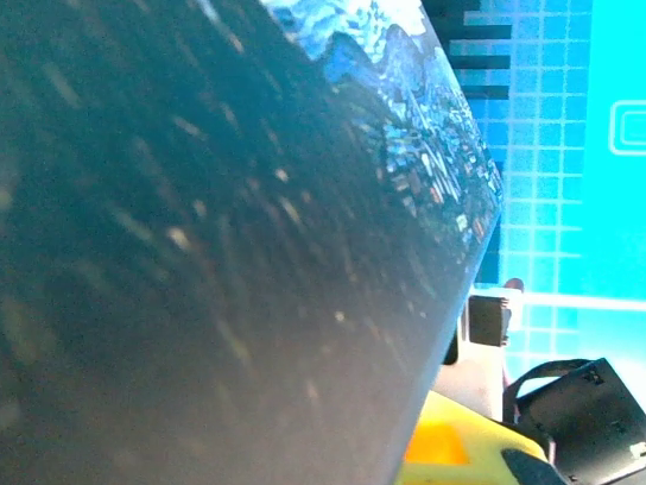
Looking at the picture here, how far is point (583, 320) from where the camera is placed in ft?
2.135

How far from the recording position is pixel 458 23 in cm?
65.7

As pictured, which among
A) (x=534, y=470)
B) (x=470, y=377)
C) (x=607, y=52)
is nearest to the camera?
(x=534, y=470)

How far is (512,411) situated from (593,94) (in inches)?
21.28

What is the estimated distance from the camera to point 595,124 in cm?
63.6

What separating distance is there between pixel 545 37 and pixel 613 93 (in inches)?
4.78

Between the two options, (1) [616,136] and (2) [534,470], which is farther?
(1) [616,136]

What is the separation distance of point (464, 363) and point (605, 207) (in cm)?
53.0

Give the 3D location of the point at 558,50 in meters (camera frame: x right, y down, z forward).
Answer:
(0.333, -0.271, 0.639)

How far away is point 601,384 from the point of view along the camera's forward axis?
25.4 cm

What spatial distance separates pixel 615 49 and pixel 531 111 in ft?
0.454

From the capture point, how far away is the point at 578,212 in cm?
64.5

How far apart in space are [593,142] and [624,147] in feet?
0.135

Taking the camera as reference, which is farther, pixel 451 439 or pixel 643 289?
pixel 643 289

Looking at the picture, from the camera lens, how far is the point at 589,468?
248 millimetres

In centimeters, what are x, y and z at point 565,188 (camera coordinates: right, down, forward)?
(34.2, -7.6, 64.6)

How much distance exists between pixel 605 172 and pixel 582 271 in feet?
0.462

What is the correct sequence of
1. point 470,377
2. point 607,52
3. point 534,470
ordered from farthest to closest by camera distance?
point 607,52
point 470,377
point 534,470

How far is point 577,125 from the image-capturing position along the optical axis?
64.0 cm

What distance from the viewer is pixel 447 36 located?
661mm

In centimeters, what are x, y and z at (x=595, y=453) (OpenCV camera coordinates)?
(14.4, 11.1, 24.6)

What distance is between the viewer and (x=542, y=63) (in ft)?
2.112

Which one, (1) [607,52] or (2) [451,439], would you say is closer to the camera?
(2) [451,439]
